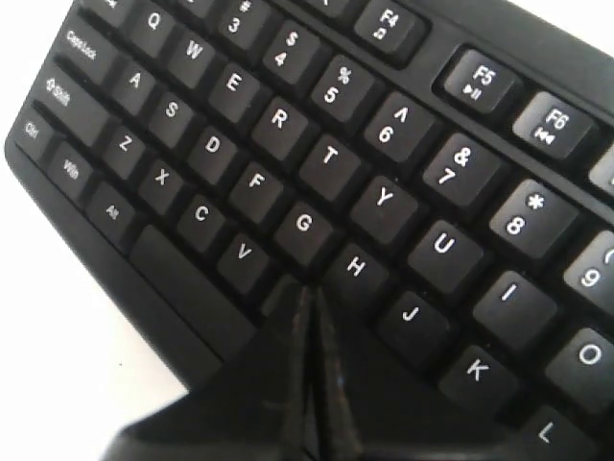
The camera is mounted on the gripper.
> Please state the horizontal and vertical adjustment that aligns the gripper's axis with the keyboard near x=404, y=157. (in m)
Right 0.024 m; up 0.044 m
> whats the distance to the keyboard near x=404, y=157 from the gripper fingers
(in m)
About 0.053 m
